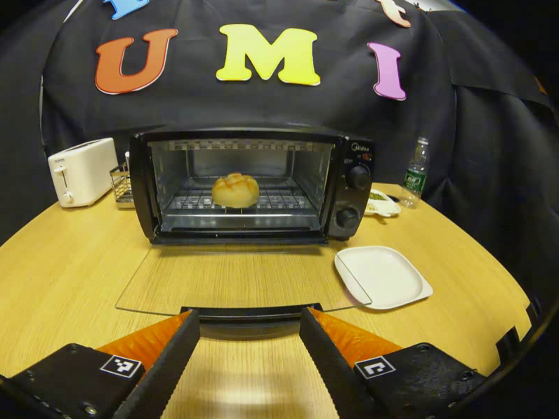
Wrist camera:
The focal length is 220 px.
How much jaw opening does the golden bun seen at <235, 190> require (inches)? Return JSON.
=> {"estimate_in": 2.7}
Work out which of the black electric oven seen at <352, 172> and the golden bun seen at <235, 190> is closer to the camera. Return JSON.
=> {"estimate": "black electric oven"}
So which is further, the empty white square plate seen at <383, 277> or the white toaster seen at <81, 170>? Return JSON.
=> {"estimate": "white toaster"}
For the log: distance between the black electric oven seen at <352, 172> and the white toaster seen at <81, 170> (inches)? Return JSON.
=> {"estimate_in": 20.5}
